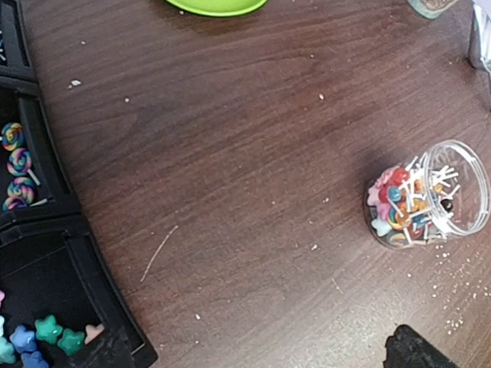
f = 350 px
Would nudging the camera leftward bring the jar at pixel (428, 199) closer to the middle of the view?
no
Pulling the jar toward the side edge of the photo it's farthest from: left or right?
left
